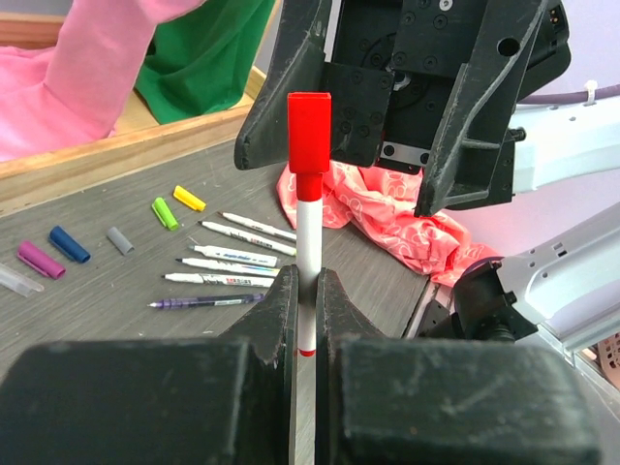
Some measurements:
Input: Is the point at <192, 283> less than 80 centimetres out from the lens?
Output: yes
Input: Judging by depth only, is the point at <420, 313> nearer to the viewer than the point at <392, 15>?
Output: no
Input: Depth of the point at <395, 368> from the viewer? Round it. Write numbers in words.
Output: three centimetres
Input: what depth is the point at <279, 432> at
Round it. Write numbers in words.
Output: six centimetres
Input: Give the depth of the point at <125, 251> relative to the camera. Round it. Write numbers in words.
Output: thirty-seven centimetres
